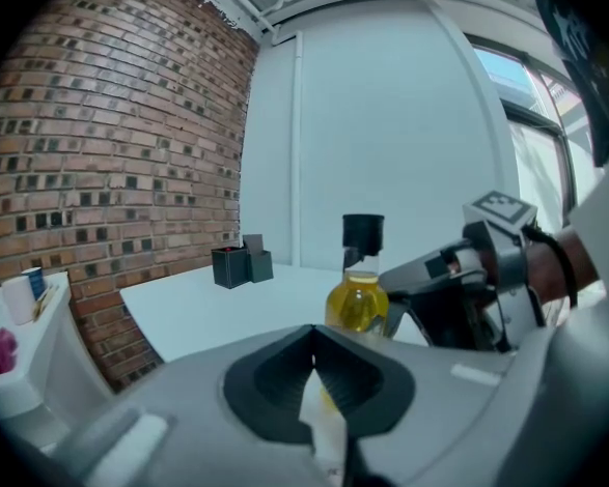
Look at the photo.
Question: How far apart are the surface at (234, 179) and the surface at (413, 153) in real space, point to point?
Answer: It's about 875 mm.

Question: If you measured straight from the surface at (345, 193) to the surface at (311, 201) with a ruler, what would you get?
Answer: That's roughly 153 mm.

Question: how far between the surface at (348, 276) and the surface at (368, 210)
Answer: I get 545 mm.

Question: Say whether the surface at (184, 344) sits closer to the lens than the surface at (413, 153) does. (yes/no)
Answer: Yes.

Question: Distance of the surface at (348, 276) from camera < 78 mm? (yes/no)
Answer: No.

